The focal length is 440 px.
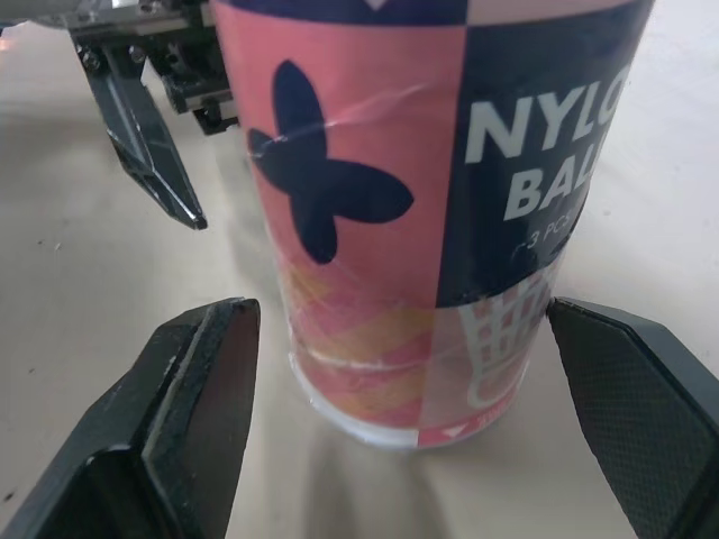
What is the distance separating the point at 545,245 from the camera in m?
0.077

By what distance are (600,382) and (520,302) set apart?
0.020m

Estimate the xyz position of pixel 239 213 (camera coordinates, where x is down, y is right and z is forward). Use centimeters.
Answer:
(-2.4, -5.0, 18.3)

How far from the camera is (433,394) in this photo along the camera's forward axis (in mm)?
97

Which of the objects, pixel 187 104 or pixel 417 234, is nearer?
pixel 417 234

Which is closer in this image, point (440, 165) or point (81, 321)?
point (440, 165)

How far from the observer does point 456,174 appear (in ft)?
0.204

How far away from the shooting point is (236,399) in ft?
0.248

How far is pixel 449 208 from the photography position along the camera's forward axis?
6.5 cm

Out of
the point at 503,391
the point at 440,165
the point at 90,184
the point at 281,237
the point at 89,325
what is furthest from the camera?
the point at 90,184

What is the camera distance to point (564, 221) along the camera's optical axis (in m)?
0.078

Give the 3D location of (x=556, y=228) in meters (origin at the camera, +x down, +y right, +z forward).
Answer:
(-0.008, 0.034, 0.077)

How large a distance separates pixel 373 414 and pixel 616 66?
0.277 ft

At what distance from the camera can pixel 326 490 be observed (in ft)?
0.338

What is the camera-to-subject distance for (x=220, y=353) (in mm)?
70

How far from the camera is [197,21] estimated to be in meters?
0.156

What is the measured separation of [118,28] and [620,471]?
18.5 cm

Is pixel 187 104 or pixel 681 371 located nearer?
pixel 681 371

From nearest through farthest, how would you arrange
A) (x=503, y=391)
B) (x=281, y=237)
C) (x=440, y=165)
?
(x=440, y=165)
(x=281, y=237)
(x=503, y=391)

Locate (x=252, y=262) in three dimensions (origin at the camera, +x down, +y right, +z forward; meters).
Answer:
(-0.003, -0.040, 0.161)

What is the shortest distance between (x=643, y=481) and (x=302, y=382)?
0.079 m

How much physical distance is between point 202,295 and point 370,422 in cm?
7.5

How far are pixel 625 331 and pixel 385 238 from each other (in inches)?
1.74
